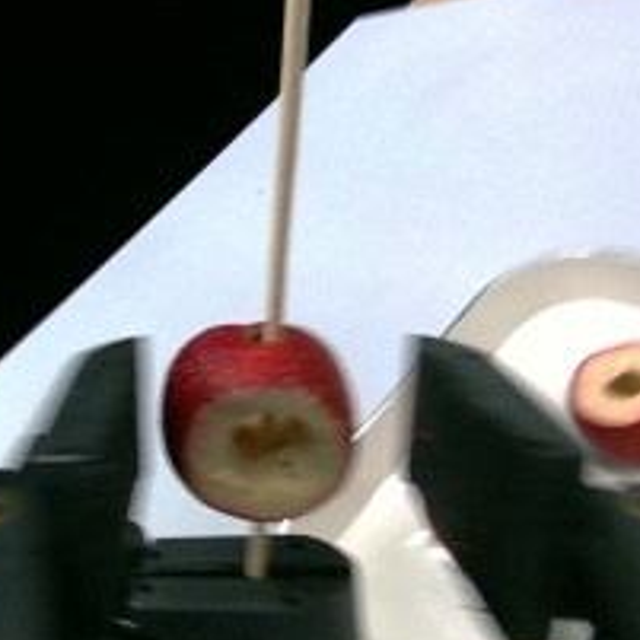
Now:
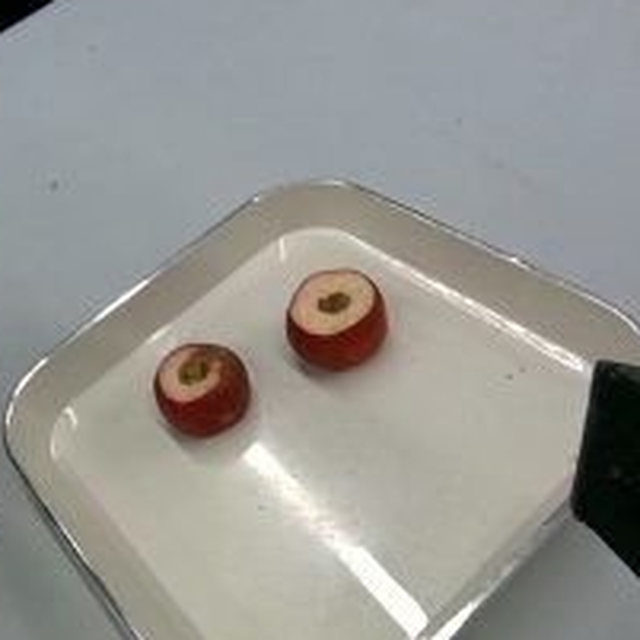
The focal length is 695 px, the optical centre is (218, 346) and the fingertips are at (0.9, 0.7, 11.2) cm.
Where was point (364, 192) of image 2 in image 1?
[620, 254]
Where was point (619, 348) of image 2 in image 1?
out of view
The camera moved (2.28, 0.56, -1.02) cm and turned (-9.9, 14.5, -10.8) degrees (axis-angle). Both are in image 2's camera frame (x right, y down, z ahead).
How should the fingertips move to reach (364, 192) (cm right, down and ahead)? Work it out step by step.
In image 1: (620, 254)
Lens distortion: small
Corrected for the turn = (620, 254) rotated by (9.9, -14.5, 10.8) degrees = (439, 201)
Parallax in x = 439 − 364 = 75 px
Pixels from centre = 439 − 218 = 221 px
Depth = (focal length × move right − pixels from centre × move ahead) / parallax = (695 × 2.28 − 221 × (-1.02)) / 75 = (1584.6 − (-225.42)) / 75 = 1810.02 / 75 = 24.1 cm
Right of the camera = (x − centre x) × depth / focal length = (364 − 218) × 24.1 / 695 = 5.1 cm
Down from the camera = (y − centre y) × depth / focal length = (192 − 346) × 24.1 / 695 = -5.3 cm
Offset = (right, down, depth) − fingertips = (5.1, -5.3, 24.1) − (0.9, 0.7, 11.2) = (4.2, -6.0, 12.9) cm
Between the fingers? no
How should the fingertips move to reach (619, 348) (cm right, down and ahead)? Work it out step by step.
In image 1: out of view, so can't triangulate
Depth ≈ 18.3 cm
Right of the camera = (x − centre x) × depth / focal length = (619 − 218) × 18.3 / 695 = 10.6 cm
Down from the camera = (y − centre y) × depth / focal length = (348 − 346) × 18.3 / 695 = 0.1 cm
Offset = (right, down, depth) − fingertips = (10.6, 0.1, 18.3) − (0.9, 0.7, 11.2) = (9.7, -0.6, 7.1) cm
Between the fingers? no
